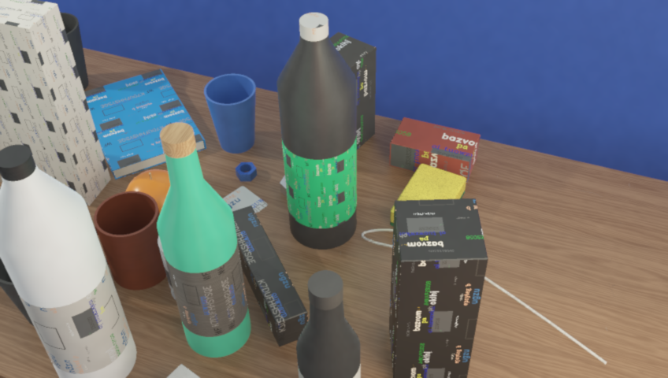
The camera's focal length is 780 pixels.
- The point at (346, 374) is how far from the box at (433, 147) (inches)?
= 17
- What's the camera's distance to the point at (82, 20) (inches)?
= 62
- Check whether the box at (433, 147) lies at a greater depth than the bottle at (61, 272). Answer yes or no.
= yes
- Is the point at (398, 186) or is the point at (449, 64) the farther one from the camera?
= point at (449, 64)
